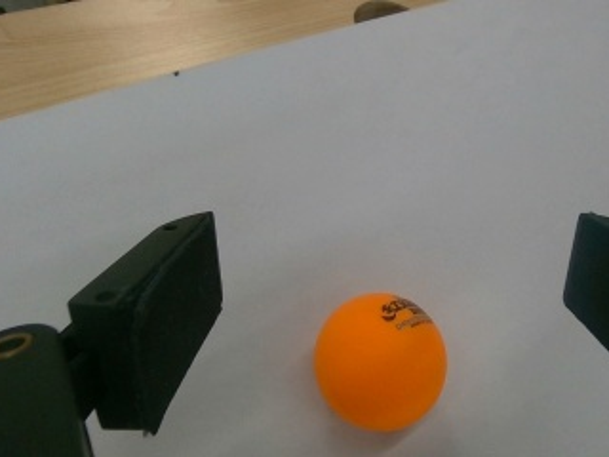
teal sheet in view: N.
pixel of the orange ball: 381,360
